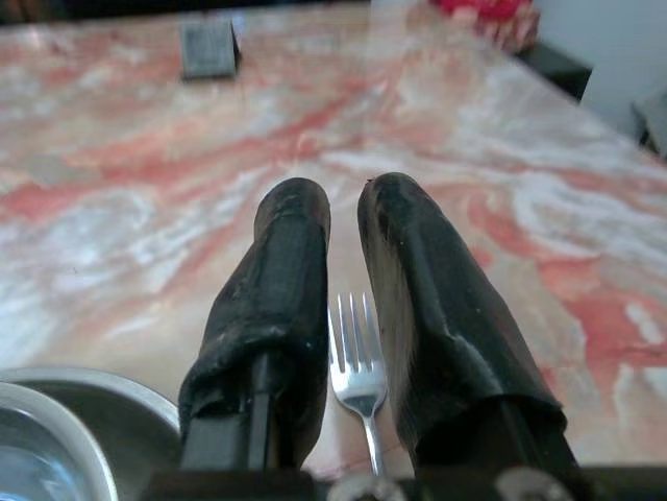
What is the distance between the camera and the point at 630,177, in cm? Approximately 30.0 cm.
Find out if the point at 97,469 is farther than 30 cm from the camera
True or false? false
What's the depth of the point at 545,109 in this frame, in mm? Close to 390 mm.
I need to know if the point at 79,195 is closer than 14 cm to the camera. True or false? false
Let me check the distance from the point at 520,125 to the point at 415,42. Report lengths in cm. Around 25.6 cm, point to point.
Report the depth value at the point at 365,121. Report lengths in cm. Its depth is about 37.6 cm.
